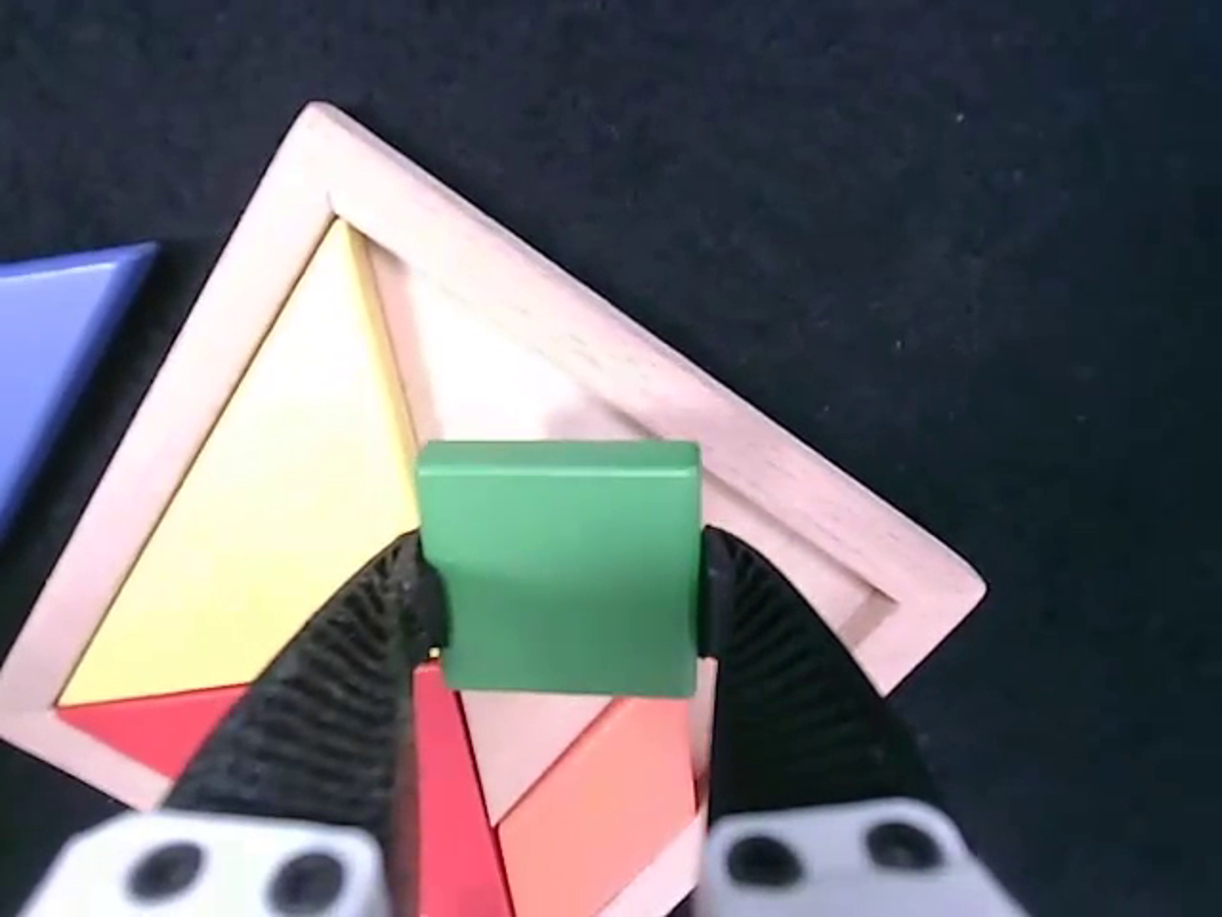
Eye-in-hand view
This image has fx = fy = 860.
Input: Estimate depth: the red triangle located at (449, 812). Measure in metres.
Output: 0.16 m
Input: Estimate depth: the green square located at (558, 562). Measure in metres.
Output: 0.12 m
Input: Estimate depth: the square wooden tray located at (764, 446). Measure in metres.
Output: 0.14 m
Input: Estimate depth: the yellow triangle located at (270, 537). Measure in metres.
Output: 0.14 m
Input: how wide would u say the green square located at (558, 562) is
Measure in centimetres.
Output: 4 cm
